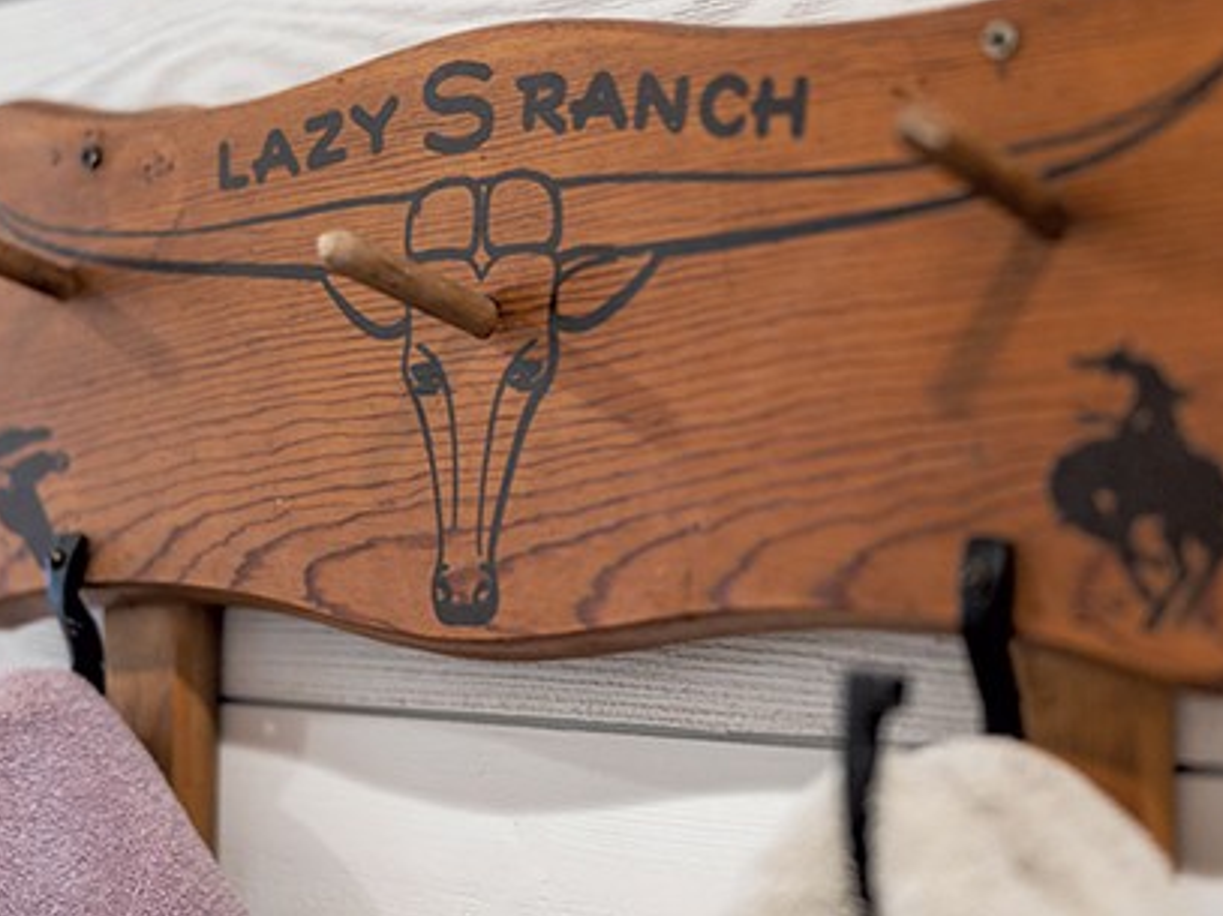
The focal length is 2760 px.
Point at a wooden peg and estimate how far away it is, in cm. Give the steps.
Location: (410, 283)
Edges: (320, 241), (497, 325)
Span in the image = sqrt((497 - 320)^2 + (325 - 241)^2) = 196 px
Real span: about 6.7 cm
Distance from the camera = focal length * real span / span in the image = 2760 * 6.7 / 196 = 94.3 cm
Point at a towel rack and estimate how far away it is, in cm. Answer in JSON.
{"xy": [701, 346], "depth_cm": 93.1}
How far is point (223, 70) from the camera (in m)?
1.116
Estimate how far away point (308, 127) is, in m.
1.036
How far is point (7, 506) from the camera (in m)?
1.103
